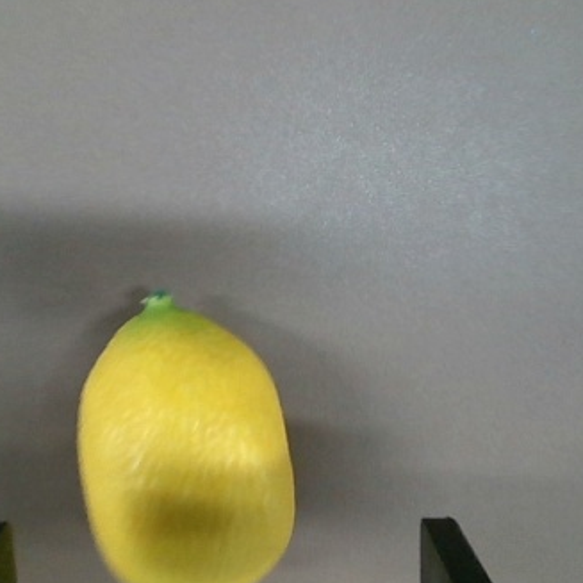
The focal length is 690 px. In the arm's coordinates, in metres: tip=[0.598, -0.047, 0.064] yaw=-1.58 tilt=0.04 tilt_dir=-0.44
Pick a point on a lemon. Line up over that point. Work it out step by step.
Lemon: at (182, 437)
Spot straight below the gripper: (221, 504)
Offset right in the picture ≈ -0.010 m
Offset up in the picture ≈ 0.017 m
Picture right, in the arm's axes = (cos(yaw), sin(yaw)) = (cos(-1.58), sin(-1.58)) = (-0.009, -1.000)
Picture up, in the arm's axes = (-sin(yaw), cos(yaw)) = (1.000, -0.009)
Move = offset right * picture right + offset up * picture up = -0.010 * (-0.009, -1.000) + 0.017 * (1.000, -0.009) = (0.017, 0.010) m
Goal = tip + move = (0.598, -0.047) + (0.017, 0.010) = (0.615, -0.037) m
Length of the move = sqrt(0.017^2 + 0.010^2) = 0.01972 m
Lined up before the move (within 0.02 m)? 0.01972 < 0.02, so yes
